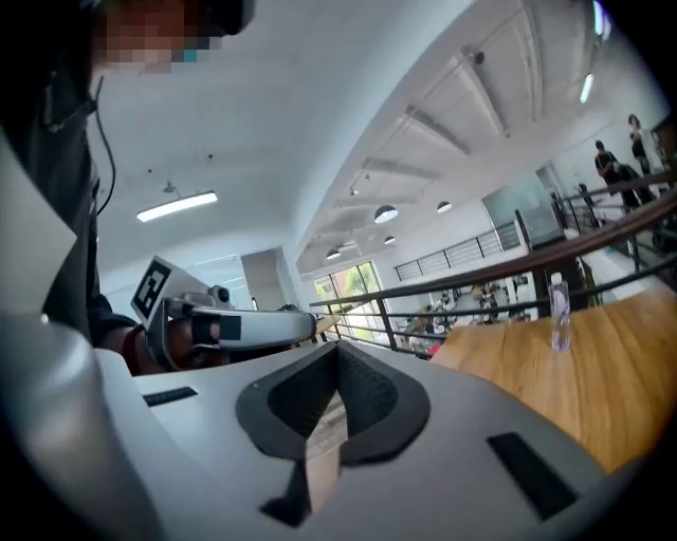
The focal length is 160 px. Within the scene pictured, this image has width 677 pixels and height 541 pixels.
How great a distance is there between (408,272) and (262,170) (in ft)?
19.313

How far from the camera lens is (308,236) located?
2338 millimetres

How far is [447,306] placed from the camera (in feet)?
18.303

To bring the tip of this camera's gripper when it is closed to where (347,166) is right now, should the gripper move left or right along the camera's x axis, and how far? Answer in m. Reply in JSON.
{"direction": "right", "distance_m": 0.070}

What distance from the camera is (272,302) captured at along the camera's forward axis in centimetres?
452.6

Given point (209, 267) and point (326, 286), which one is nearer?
point (209, 267)

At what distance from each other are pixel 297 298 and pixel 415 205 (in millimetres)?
5096

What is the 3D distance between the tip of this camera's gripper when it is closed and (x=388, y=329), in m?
1.368

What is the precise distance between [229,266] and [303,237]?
135.6cm

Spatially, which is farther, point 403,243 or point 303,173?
point 403,243

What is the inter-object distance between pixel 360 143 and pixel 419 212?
518.8 centimetres

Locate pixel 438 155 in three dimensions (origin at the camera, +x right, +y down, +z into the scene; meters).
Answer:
(2.508, -2.821, 3.179)

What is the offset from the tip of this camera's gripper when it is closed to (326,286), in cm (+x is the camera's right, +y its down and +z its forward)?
(-47.0, 67.6, 567.9)

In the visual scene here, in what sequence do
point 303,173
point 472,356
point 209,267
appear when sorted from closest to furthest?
point 472,356 < point 303,173 < point 209,267

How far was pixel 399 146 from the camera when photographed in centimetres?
268.9

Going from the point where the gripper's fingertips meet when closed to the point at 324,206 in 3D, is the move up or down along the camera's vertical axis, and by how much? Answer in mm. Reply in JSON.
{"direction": "up", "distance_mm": 707}

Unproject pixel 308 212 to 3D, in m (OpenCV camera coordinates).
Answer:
(-0.385, -0.672, 1.904)

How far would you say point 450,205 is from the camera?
3718mm

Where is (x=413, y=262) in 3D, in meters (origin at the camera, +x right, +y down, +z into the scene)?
(2.892, -0.174, 5.938)

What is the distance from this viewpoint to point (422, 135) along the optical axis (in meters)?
2.479

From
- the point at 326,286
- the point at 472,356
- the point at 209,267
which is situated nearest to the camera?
the point at 472,356

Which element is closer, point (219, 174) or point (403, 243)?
point (219, 174)

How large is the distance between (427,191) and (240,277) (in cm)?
578.7

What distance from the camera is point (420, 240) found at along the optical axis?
561.8 cm

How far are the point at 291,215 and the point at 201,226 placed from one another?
1.599 meters

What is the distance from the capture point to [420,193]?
477.2 cm

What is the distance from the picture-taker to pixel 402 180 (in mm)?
3790
